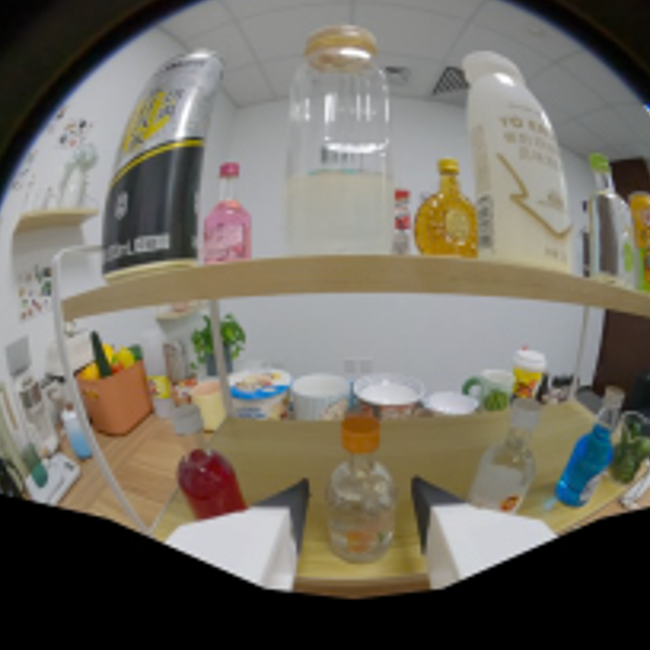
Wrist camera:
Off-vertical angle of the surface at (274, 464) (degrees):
90
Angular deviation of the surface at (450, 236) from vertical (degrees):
0
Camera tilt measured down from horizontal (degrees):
10
